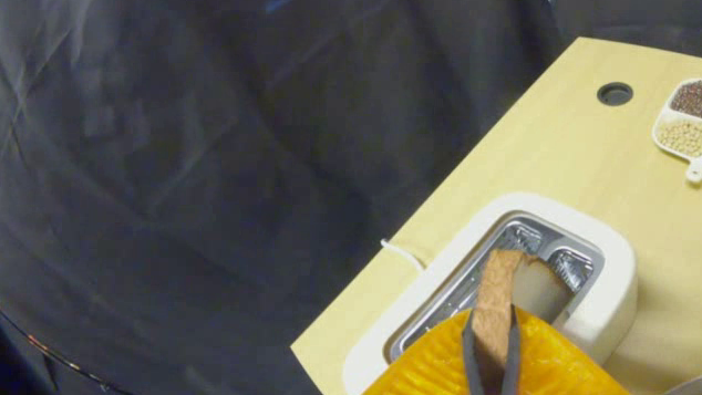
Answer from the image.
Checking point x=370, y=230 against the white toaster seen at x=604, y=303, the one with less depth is the white toaster seen at x=604, y=303.
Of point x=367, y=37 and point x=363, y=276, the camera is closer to point x=363, y=276.
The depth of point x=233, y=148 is 587 millimeters.
